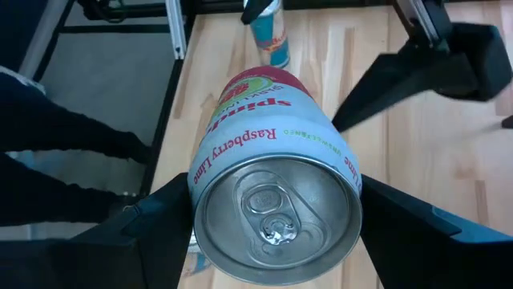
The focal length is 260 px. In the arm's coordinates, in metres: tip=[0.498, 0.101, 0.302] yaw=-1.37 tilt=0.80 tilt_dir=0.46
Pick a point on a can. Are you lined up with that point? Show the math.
Can: pixel (275, 177)
Spot straight below the gripper: (280, 188)
Gap right in the image ≈ 0.002 m
Gap up in the image ≈ -0.001 m
Image right, in the arm's axes = (cos(yaw), sin(yaw)) = (cos(-1.37), sin(-1.37)) = (0.199, -0.980)
Image up, in the arm's axes = (-sin(yaw), cos(yaw)) = (0.980, 0.199)
Move = gap right * image right + gap up * image up = 0.002 * (0.199, -0.980) + (-0.001) * (0.980, 0.199) = (-0.001, -0.002) m
Goal = tip + move = (0.498, 0.101) + (-0.001, -0.002) = (0.497, 0.099) m
Distance to move = sqrt((-0.001)^2 + (-0.002)^2) = 0.002 m
Lined up (within 0.02 m)? 0.002 < 0.02, so yes
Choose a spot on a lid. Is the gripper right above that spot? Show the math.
Lid: pixel (278, 217)
Spot straight below the gripper: (280, 188)
Gap right in the image ≈ 0.002 m
Gap up in the image ≈ -0.013 m
Image right, in the arm's axes = (cos(yaw), sin(yaw)) = (cos(-1.37), sin(-1.37)) = (0.199, -0.980)
Image up, in the arm's axes = (-sin(yaw), cos(yaw)) = (0.980, 0.199)
Move = gap right * image right + gap up * image up = 0.002 * (0.199, -0.980) + (-0.013) * (0.980, 0.199) = (-0.012, -0.005) m
Goal = tip + move = (0.498, 0.101) + (-0.012, -0.005) = (0.486, 0.096) m
Distance to move = sqrt((-0.012)^2 + (-0.005)^2) = 0.013 m
Lined up (within 0.02 m)? 0.013 < 0.02, so yes
